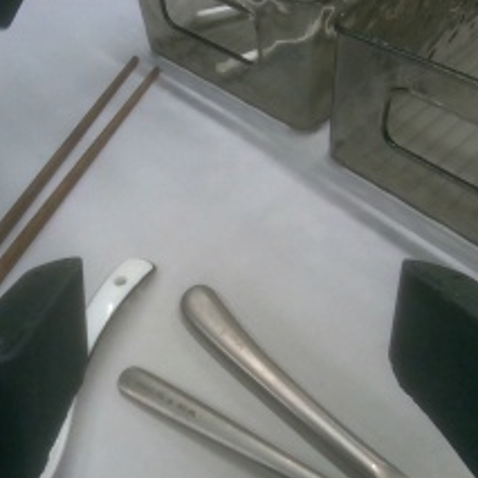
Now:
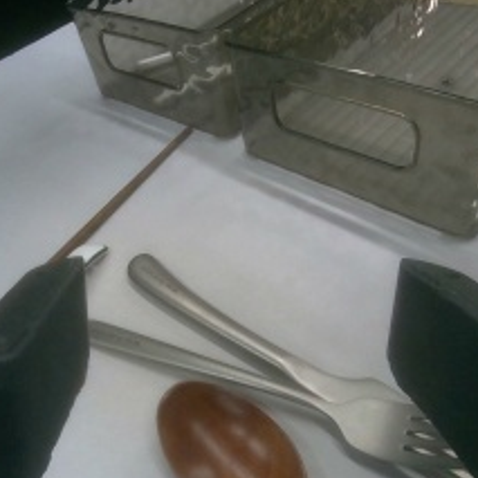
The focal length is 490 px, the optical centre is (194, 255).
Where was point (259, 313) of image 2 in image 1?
[343, 388]
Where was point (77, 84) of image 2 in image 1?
[122, 31]
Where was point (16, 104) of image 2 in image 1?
[48, 50]
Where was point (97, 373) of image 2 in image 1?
[140, 438]
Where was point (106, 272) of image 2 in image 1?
[153, 301]
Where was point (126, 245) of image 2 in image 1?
[179, 267]
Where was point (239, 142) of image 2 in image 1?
[321, 141]
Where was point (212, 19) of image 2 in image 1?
out of view
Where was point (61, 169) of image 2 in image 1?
[101, 148]
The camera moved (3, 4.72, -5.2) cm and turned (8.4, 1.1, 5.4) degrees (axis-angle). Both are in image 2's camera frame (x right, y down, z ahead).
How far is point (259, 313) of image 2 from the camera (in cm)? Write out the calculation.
Same point in image 1: (343, 388)
Lens distortion: small
Without the rotation = (343, 388) rotated by (-8.4, -1.1, -5.4) degrees = (356, 452)
Parallax in y = 452 − 313 = 139 px
Pixels from centre = 452 − 255 = 197 px
Depth = (focal length × move down − pixels from centre × move ahead) / parallax = (490 × 4.72 − 197 × (-5.2)) / 139 = (2312.8 − (-1024.4)) / 139 = 3337.2 / 139 = 24.0 cm
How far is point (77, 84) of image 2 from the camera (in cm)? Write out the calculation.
Same point in image 1: (122, 31)
Lens distortion: small
Without the rotation = (122, 31) rotated by (-8.4, -1.1, -5.4) degrees = (100, 120)
Parallax in y = 120 − 84 = 36 px
Pixels from centre = 120 − 255 = -135 px
Depth = (focal length × move down − pixels from centre × move ahead) / parallax = (490 × 4.72 − (-135) × (-5.2)) / 36 = (2312.8 − 702) / 36 = 1610.8 / 36 = 44.7 cm
